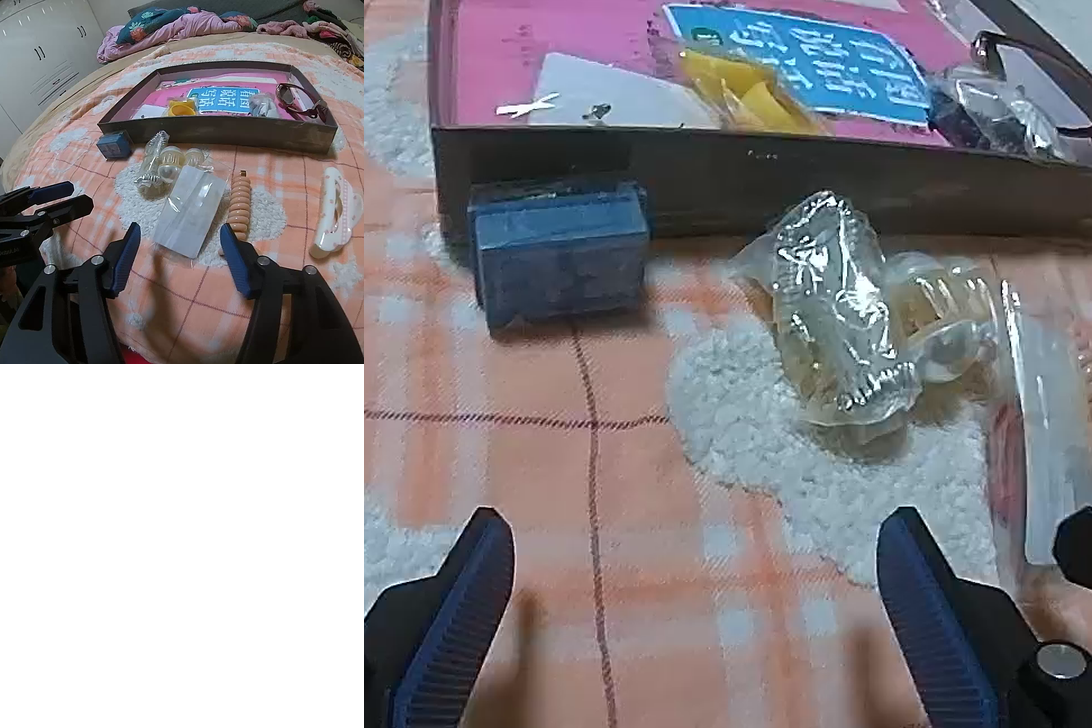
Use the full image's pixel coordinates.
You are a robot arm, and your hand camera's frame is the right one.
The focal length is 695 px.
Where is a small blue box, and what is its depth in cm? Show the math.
Pixel: (564, 262)
Endpoints: (468, 263), (649, 243)
Size in the image = sqrt((649 - 468)^2 + (263 - 243)^2) = 182 px
Physical size ≈ 4.3 cm
Depth = focal length * physical size / size in the image = 695 * 4.3 / 182 = 16.4 cm
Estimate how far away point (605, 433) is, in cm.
16.3
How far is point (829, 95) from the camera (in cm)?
26.8
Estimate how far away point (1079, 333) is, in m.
0.217
